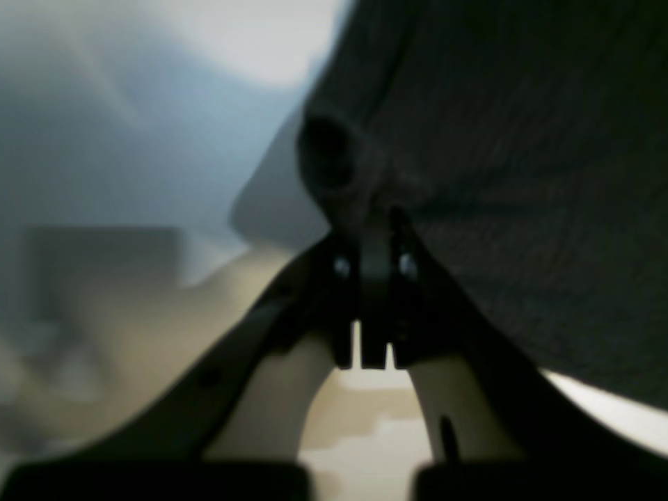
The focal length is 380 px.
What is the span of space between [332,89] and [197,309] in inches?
3.53

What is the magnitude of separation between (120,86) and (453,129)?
0.11 meters

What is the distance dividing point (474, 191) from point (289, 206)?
0.07 m

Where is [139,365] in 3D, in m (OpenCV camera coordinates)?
(-0.069, 0.042, 0.142)

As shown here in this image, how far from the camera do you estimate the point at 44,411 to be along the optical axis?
5.61 inches

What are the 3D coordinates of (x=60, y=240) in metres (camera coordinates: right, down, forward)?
(-0.091, -0.003, 0.135)

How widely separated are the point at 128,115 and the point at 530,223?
146 mm

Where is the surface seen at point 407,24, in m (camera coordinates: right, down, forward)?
(0.024, -0.073, 0.121)

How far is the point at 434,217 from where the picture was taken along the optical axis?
0.14 metres

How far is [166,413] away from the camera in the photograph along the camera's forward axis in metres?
0.06

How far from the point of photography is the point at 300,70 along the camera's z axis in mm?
129

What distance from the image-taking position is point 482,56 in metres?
0.12

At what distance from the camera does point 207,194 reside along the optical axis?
0.13 metres

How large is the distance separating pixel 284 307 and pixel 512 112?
107mm

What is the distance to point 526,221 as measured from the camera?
0.14 metres

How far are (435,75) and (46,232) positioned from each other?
14.0cm

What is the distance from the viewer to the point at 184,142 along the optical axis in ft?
0.43

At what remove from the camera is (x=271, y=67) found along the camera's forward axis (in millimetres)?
129
